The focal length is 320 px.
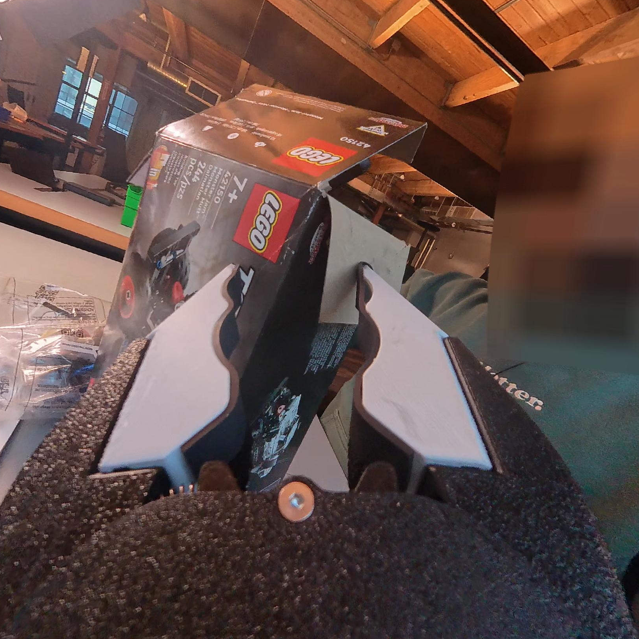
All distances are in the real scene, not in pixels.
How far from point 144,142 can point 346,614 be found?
19.265 feet

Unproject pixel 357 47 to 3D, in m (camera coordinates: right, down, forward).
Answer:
(0.432, -3.178, 3.512)

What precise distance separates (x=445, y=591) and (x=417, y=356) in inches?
2.04

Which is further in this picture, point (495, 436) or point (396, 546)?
point (495, 436)

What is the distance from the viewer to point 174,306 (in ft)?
0.589

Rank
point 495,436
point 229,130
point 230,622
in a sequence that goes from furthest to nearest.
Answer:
point 229,130 > point 495,436 > point 230,622

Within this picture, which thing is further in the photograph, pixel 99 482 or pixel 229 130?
pixel 229 130

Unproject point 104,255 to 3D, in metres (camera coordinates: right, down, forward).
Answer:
(-0.522, -0.158, 0.735)

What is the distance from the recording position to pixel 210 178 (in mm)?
163

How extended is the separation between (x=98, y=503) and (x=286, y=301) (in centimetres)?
9.4

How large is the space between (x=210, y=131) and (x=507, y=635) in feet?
0.734

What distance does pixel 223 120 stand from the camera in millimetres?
187

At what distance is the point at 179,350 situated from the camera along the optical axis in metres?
0.087

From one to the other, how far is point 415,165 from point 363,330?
506.0cm

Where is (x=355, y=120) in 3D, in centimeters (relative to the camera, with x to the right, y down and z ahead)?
(1.9, -10.5, 16.1)

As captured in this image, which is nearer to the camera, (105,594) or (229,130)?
(105,594)

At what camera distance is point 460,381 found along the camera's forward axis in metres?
0.082

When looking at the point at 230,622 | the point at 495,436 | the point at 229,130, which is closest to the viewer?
the point at 230,622

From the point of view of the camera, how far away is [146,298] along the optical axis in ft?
0.664

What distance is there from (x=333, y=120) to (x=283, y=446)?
189mm

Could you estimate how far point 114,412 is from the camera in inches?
2.76

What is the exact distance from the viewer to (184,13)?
10.051ft

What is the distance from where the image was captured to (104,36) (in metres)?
4.145
